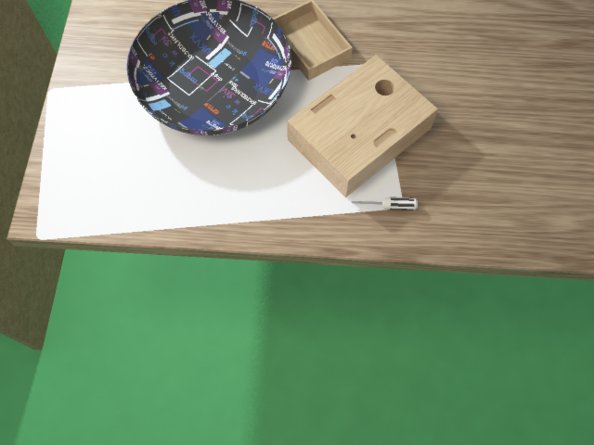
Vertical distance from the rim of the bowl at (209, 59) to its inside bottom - 5.4 cm
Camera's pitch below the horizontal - 67 degrees
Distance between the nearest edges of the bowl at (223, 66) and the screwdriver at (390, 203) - 16.7 cm
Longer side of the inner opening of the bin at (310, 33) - 10.4 cm
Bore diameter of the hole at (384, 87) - 2.7 cm
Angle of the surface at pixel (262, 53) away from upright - 57 degrees
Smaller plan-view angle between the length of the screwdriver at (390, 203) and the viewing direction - 88 degrees
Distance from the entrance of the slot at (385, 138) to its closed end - 0.5 cm
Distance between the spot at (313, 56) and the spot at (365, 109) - 15.3 cm
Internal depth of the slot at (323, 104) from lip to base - 0.5 cm
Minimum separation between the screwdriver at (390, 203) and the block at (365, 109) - 1.2 cm
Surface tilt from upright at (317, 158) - 1 degree
